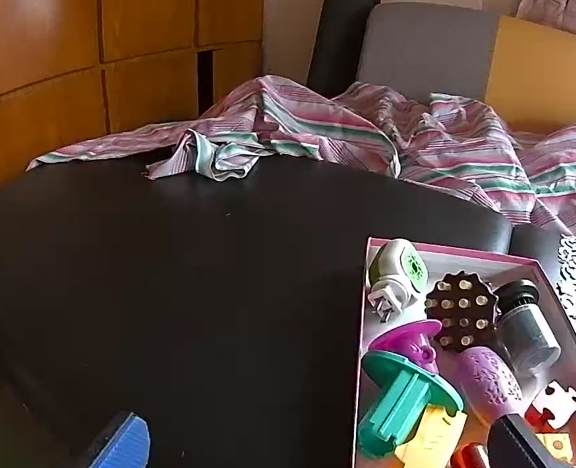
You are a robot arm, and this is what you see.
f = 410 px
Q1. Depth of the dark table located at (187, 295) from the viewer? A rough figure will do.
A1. Relative to the camera, the dark table located at (187, 295) sits at a depth of 38 cm.

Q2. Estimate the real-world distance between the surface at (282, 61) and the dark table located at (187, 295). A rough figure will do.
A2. The segment joining the surface at (282, 61) and the dark table located at (187, 295) has a length of 138 cm.

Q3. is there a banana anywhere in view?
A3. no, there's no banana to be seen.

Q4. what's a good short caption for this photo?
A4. a box of colorful odds and ends

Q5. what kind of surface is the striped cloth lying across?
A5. a smooth black surface

